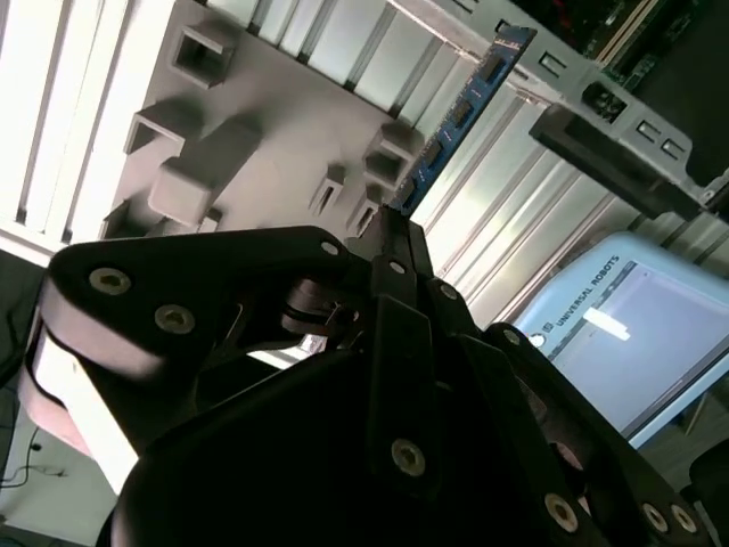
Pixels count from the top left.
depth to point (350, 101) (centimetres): 34.2
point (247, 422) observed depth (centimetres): 6.7
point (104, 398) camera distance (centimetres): 6.8
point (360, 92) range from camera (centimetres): 34.3
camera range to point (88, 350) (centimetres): 7.1
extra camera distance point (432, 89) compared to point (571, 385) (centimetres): 22.9
